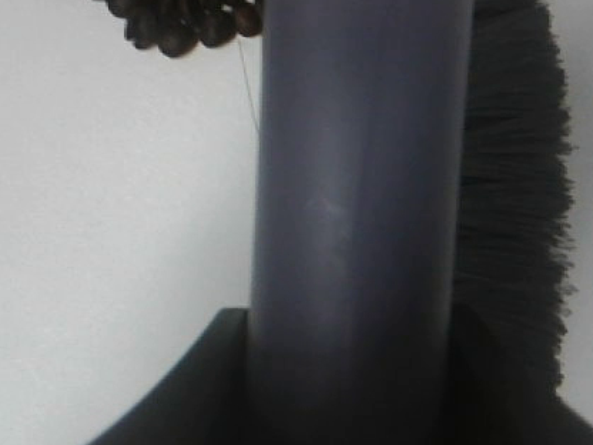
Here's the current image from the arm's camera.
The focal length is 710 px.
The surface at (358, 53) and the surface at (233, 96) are 8 centimeters apart.
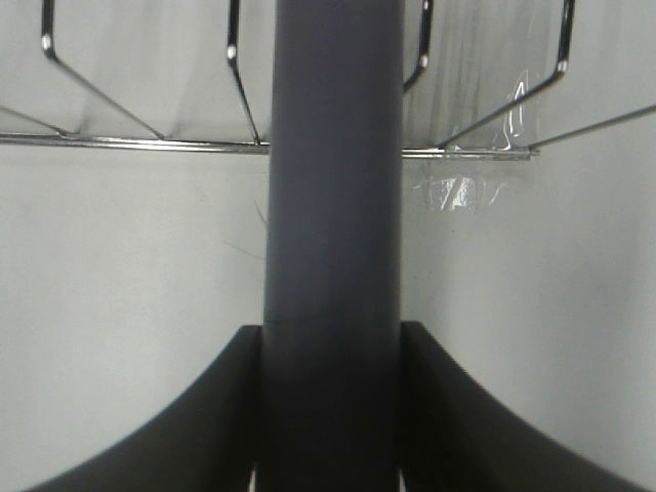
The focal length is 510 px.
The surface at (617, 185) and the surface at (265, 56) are 16 centimeters apart.
